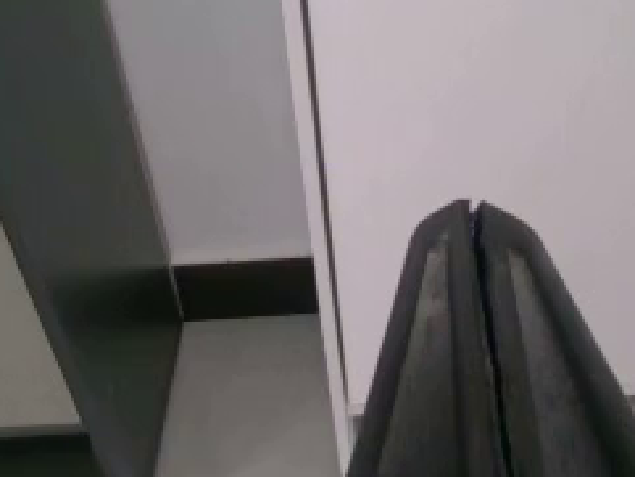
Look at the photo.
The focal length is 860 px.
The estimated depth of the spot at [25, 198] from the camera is 53.5 centimetres.
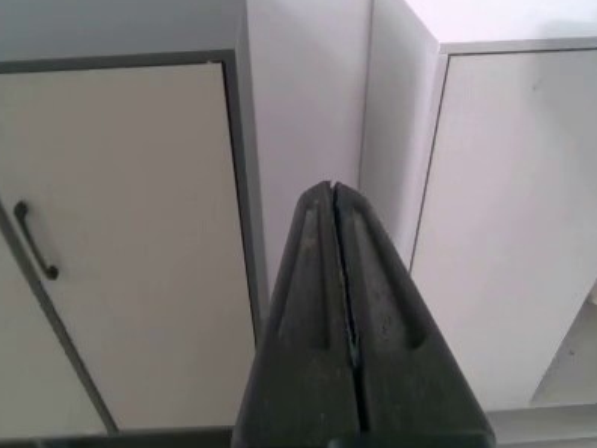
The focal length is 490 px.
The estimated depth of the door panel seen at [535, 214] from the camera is 52.9 centimetres.
